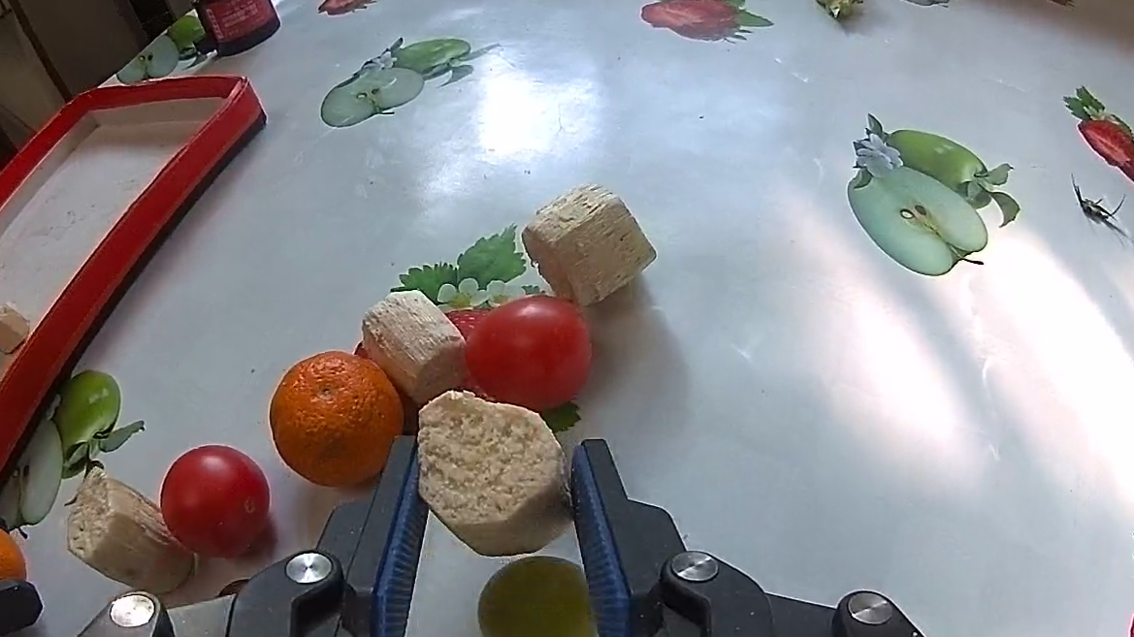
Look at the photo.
Question: Estimate the tan chunk seen at 493,466's real width, not how big it looks in the image.
Answer: 2.7 cm.

Question: Tell me which of the tray seen at 51,239 and the yellow-green grape seen at 536,620 is more distant from the lens.
Answer: The tray.

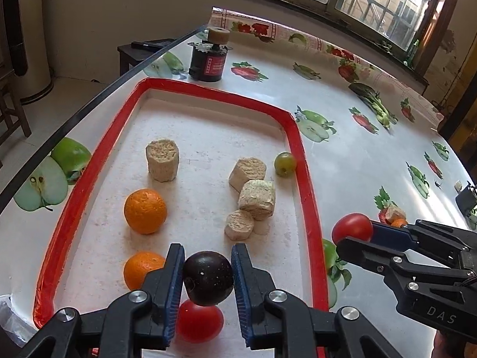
Question: Estimate the pale cylindrical chunk seen at 163,153's real width, not how big it looks in the image.
Answer: 2.8 cm.

Question: Tell me which of the red tomato seen at 356,225 and the pale cylindrical chunk seen at 163,153 is more distant from the lens.
Answer: The pale cylindrical chunk.

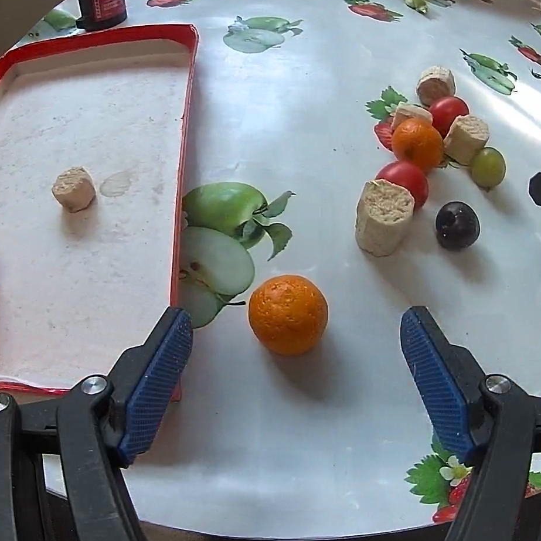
Question: Estimate the orange seen at 285,307's real width, not how big it looks in the image.
Answer: 3.5 cm.

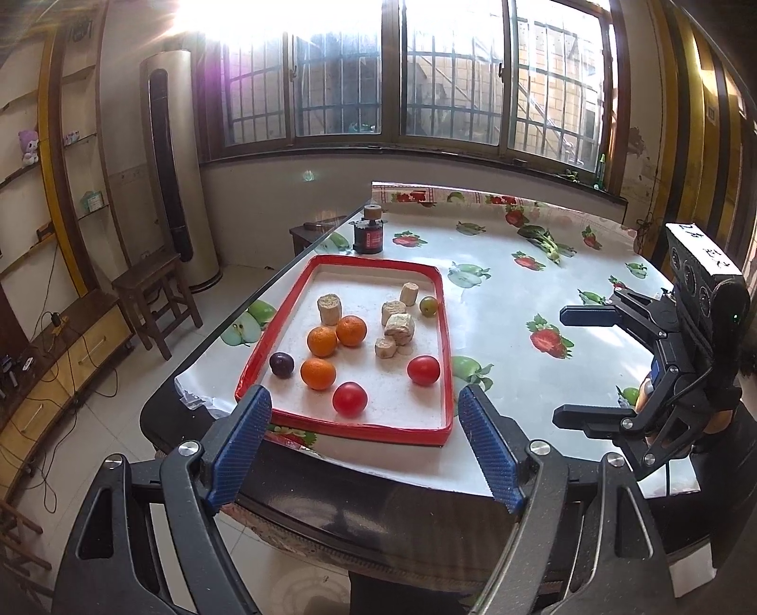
Question: Estimate the red tomato seen at 424,370's real width, not how big it looks in the image.
Answer: 3.5 cm.

